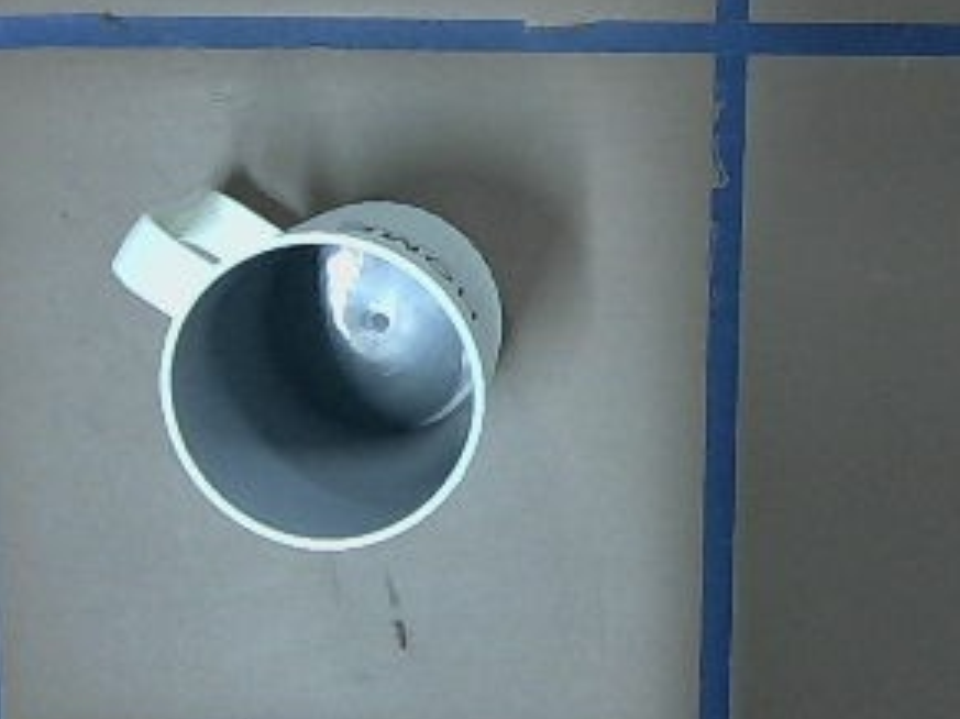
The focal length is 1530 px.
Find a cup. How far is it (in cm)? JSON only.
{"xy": [328, 341], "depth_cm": 48.9}
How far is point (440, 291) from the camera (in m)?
0.385
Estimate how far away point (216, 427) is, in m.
0.416
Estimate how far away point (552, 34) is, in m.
0.474
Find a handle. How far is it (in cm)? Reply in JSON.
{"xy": [189, 242], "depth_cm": 44.6}
